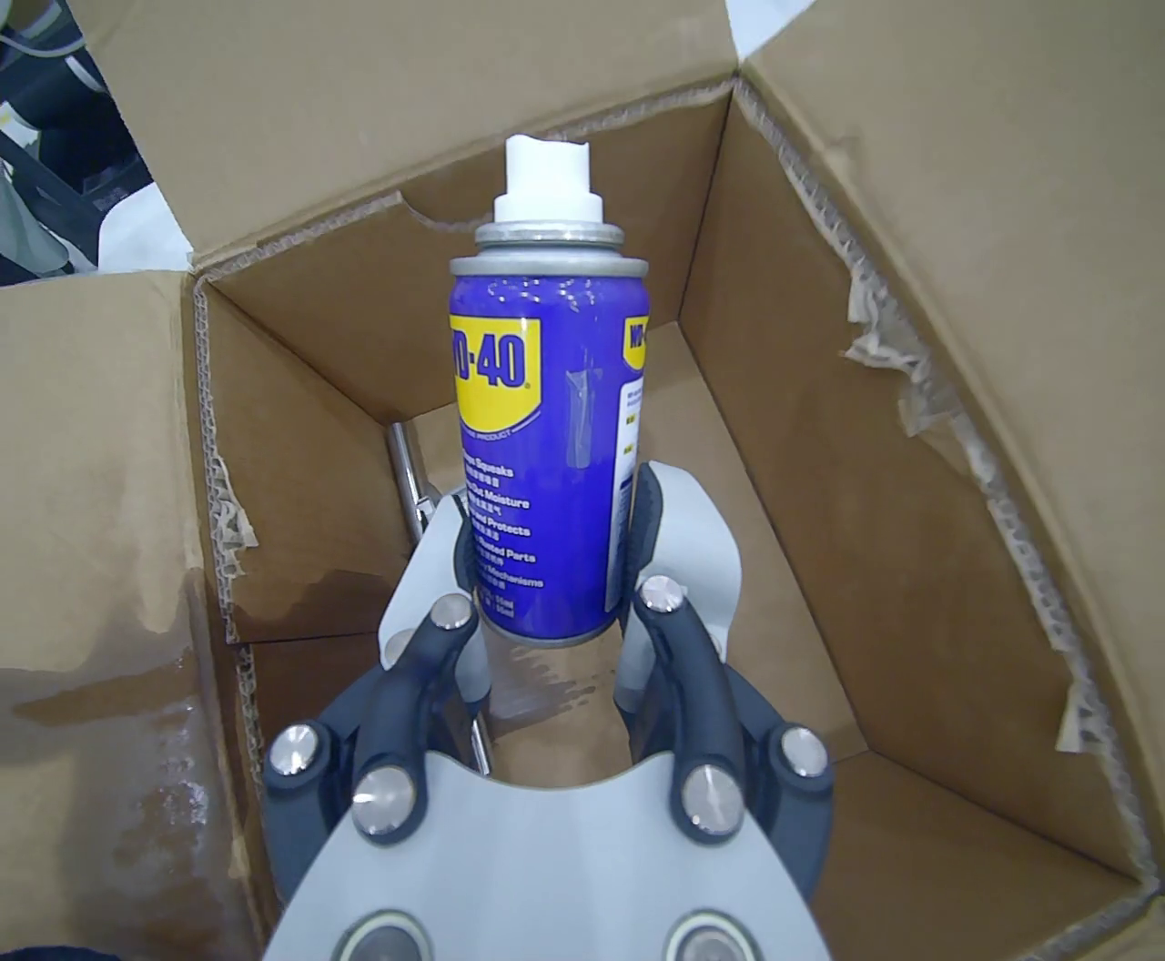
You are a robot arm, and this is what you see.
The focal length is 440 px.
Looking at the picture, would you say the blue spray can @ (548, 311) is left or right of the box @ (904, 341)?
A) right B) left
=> B
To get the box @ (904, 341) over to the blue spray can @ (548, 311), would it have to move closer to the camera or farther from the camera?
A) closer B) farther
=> A
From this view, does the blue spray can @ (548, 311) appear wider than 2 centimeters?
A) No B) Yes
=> B
